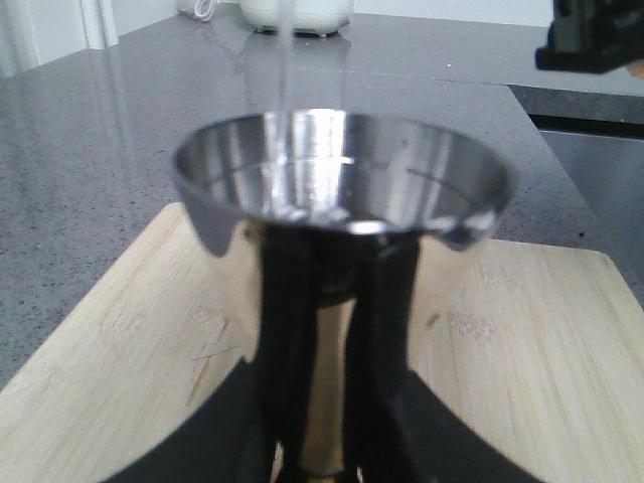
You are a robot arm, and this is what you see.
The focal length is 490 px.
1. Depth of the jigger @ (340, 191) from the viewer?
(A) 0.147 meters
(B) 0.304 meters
A
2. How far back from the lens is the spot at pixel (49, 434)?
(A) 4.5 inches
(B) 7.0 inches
B
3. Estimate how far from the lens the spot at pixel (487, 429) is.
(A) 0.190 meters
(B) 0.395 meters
A
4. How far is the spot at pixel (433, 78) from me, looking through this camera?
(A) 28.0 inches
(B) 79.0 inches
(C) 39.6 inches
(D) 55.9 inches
A
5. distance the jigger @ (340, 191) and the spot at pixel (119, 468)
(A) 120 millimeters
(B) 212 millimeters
A
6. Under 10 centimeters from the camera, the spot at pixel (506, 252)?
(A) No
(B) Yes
A
